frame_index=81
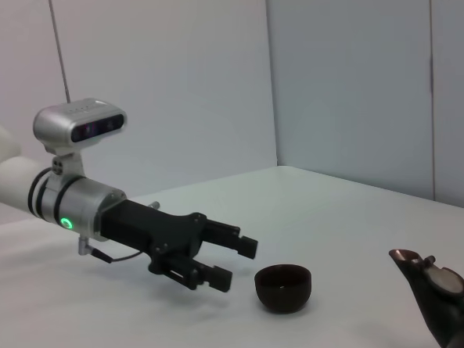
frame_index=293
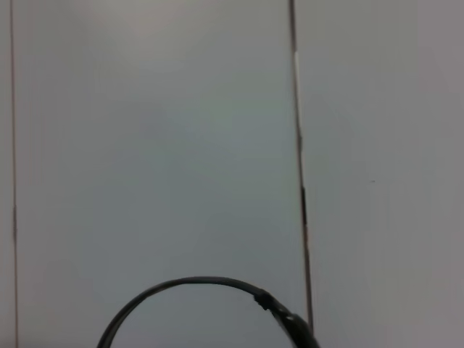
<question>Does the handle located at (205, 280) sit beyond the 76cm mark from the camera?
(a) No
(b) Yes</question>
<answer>(a)</answer>
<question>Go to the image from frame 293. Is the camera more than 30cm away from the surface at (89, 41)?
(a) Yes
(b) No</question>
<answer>(a)</answer>
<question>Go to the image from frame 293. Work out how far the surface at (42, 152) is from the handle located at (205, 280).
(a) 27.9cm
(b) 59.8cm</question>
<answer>(a)</answer>
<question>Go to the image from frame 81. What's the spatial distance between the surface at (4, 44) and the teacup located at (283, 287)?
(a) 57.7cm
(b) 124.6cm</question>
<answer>(a)</answer>
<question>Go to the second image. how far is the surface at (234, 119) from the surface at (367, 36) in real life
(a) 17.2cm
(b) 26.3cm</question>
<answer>(a)</answer>
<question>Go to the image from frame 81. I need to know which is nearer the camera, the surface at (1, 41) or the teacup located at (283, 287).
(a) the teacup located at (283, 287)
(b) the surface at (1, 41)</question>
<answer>(a)</answer>
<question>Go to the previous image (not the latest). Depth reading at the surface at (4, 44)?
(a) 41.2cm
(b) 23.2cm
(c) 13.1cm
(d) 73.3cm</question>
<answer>(d)</answer>
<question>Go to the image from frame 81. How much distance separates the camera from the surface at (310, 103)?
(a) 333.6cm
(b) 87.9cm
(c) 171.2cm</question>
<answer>(b)</answer>
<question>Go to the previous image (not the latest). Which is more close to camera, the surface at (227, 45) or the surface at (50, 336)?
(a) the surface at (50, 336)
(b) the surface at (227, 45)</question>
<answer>(a)</answer>
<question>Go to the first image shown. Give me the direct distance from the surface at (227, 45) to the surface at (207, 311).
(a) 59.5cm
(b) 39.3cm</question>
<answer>(a)</answer>
